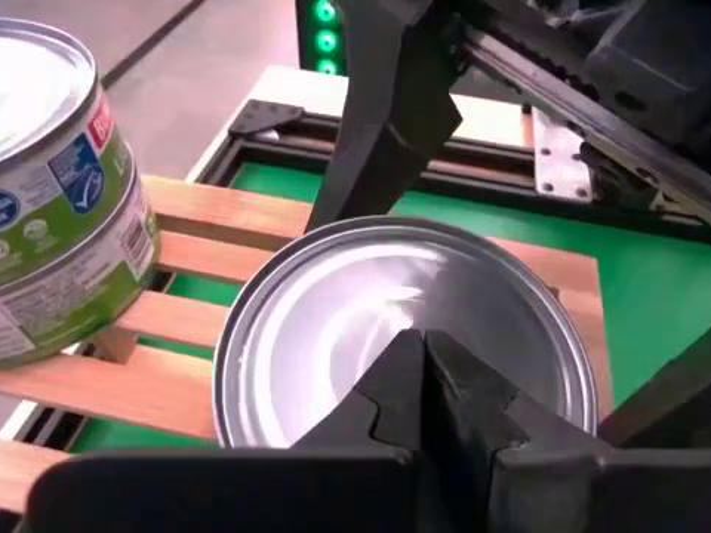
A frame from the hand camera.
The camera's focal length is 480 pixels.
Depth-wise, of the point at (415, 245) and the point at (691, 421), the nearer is the point at (691, 421).
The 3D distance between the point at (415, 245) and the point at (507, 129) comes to 38.0 cm.
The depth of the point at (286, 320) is 12.1 cm.
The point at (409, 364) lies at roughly 8.3 cm from the camera.
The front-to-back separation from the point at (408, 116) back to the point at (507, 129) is 34.5 cm.
